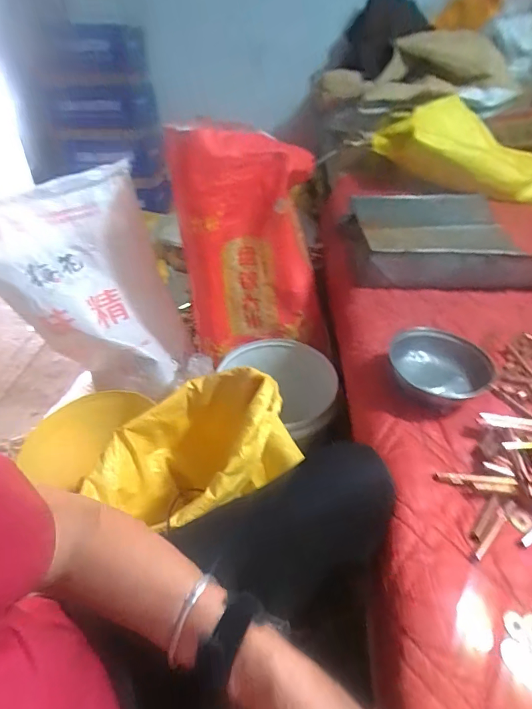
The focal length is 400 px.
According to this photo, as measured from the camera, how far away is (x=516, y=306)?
750 millimetres

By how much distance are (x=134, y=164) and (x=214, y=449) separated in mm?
2316

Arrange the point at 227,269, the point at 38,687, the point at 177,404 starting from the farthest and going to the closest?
1. the point at 227,269
2. the point at 177,404
3. the point at 38,687

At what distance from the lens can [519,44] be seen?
1.393m

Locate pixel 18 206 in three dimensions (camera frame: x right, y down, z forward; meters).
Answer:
(-0.520, -0.311, 0.843)

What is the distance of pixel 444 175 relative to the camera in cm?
116.1

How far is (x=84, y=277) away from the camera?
3.045ft

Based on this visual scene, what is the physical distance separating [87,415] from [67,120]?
7.326 feet

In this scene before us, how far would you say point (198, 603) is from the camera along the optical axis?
0.999 ft

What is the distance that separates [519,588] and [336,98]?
1.701m

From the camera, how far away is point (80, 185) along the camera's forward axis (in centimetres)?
84.7

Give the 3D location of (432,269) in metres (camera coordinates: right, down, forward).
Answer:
(0.317, -0.163, 0.767)

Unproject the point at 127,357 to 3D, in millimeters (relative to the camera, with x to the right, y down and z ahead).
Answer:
(-354, 8, 1026)

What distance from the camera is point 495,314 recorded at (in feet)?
2.458

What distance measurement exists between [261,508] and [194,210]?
1.836 ft

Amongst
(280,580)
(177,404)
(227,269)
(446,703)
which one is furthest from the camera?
(227,269)

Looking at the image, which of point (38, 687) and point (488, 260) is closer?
point (38, 687)

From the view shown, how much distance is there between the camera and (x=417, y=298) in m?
0.784

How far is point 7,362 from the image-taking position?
4.716 ft

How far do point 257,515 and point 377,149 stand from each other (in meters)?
1.327

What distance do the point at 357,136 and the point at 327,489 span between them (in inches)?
53.97

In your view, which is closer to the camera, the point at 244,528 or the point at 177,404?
the point at 244,528

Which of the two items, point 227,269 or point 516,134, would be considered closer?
point 227,269
